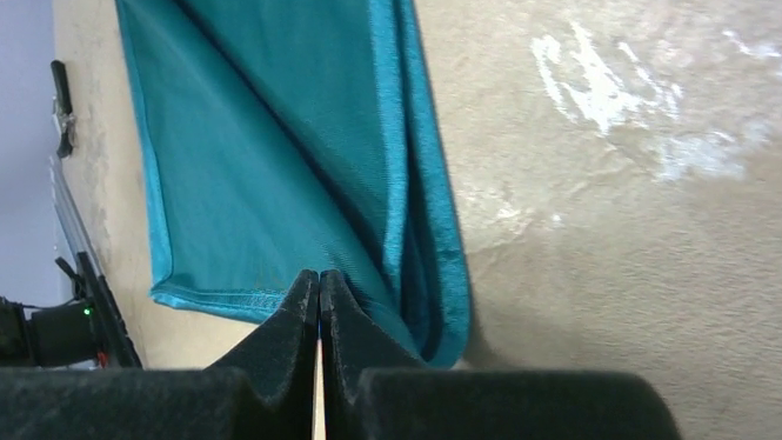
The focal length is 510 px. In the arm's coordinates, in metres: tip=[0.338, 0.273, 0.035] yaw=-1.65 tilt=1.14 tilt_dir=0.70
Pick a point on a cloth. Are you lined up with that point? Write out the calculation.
Cloth: pixel (295, 170)
Going straight down, the gripper lands at: (363, 270)
Gap right in the picture ≈ -0.036 m
Gap up in the picture ≈ 0.028 m
Picture right, in the arm's axes = (cos(yaw), sin(yaw)) = (cos(-1.65), sin(-1.65)) = (-0.079, -0.997)
Picture up, in the arm's axes = (-sin(yaw), cos(yaw)) = (0.997, -0.079)
Move = gap right · picture right + gap up · picture up = -0.036 · (-0.079, -0.997) + 0.028 · (0.997, -0.079) = (0.031, 0.034) m
New position = tip + move = (0.338, 0.273) + (0.031, 0.034) = (0.369, 0.307) m
Length of the move = √(0.031² + 0.034²) = 0.046 m
Lined up (within 0.02 m)? 0.046 ≥ 0.02, so no
